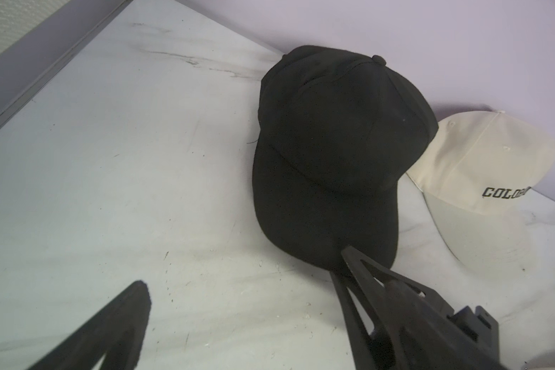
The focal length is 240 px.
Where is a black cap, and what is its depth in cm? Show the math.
Pixel: (347, 120)
Edge pixels: (324, 268), (357, 54)
Span in pixels = √((357 - 324)² + (268 - 54)²) = 217 px
Actual span ≈ 21.2 cm
Depth = focal length × actual span / span in pixels = 240 × 21.2 / 217 = 23.4 cm
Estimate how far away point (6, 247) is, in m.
0.210
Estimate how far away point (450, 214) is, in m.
0.340
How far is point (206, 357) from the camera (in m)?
0.216
